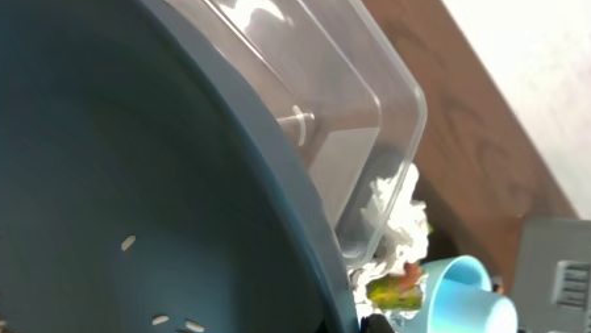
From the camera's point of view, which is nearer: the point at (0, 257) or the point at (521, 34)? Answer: point at (0, 257)
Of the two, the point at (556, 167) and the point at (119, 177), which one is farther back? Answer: point at (556, 167)
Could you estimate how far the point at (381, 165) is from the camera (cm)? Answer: 27.6
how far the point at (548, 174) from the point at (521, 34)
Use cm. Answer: 29.8
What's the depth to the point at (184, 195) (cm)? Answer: 12.0
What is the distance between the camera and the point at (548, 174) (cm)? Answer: 66.8
